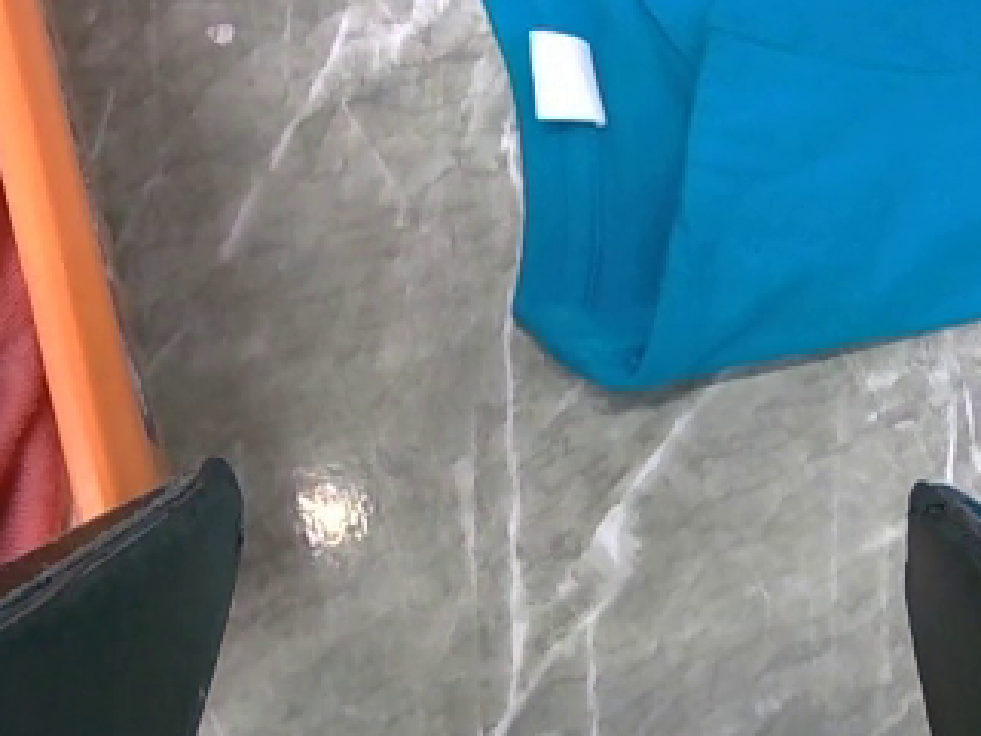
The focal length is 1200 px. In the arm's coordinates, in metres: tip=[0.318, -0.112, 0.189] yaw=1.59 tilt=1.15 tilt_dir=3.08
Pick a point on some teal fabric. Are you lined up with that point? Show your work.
Teal fabric: pixel (964, 19)
Where the gripper would land if lowered vertically: (477, 599)
Error right in the image ≈ 0.140 m
Error up in the image ≈ 0.177 m
Image right, in the arm's axes = (cos(yaw), sin(yaw)) = (cos(1.59), sin(1.59)) = (-0.019, 1.000)
Image up, in the arm's axes = (-sin(yaw), cos(yaw)) = (-1.000, -0.019)
Move = error right * image right + error up * image up = 0.140 * (-0.019, 1.000) + 0.177 * (-1.000, -0.019) = (-0.180, 0.137) m
New position = tip + move = (0.318, -0.112) + (-0.180, 0.137) = (0.138, 0.025) m
Length of the move = sqrt((-0.180)^2 + 0.137^2) = 0.226 m
Lined up (within 0.02 m)? 0.226 >= 0.02, so no
